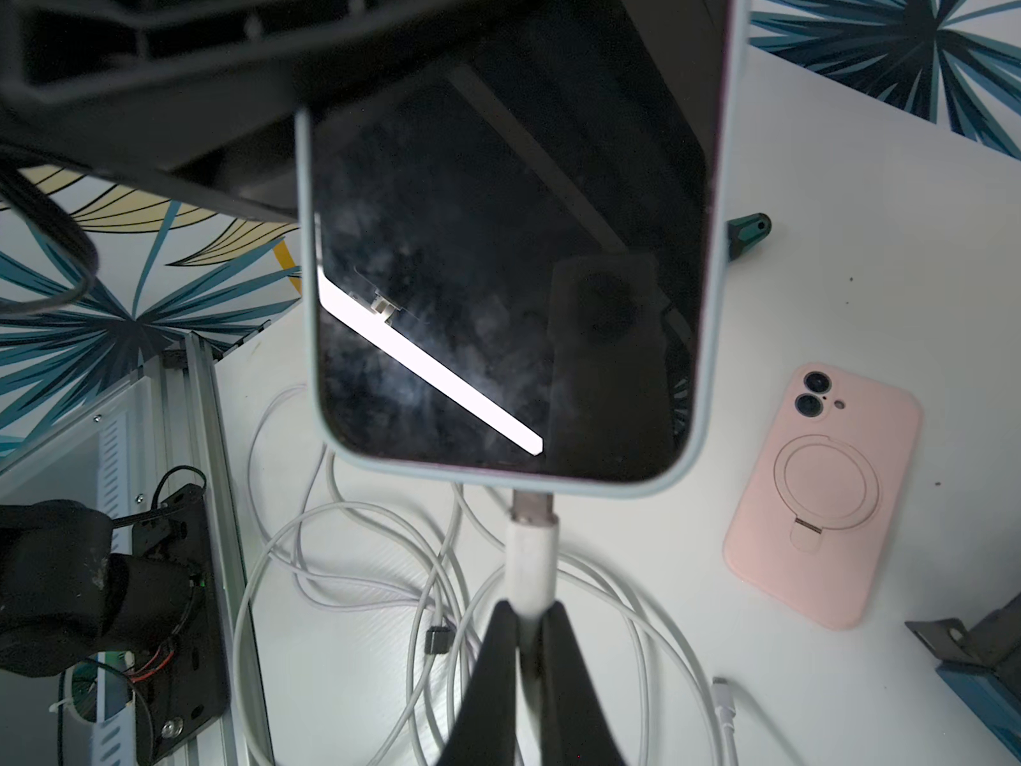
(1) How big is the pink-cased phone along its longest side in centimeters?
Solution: 15.4 cm
